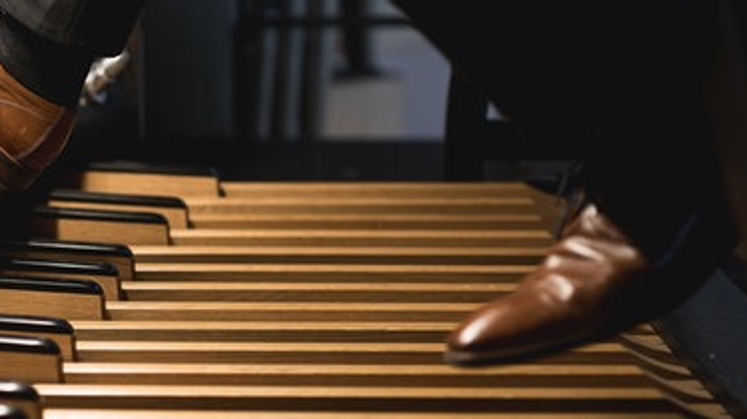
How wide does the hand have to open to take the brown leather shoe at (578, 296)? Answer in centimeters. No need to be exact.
9 cm
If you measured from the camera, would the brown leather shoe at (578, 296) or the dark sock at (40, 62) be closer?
the brown leather shoe
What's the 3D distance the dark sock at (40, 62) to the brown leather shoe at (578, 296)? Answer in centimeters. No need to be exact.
63 cm
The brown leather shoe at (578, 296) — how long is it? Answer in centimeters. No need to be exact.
23 cm
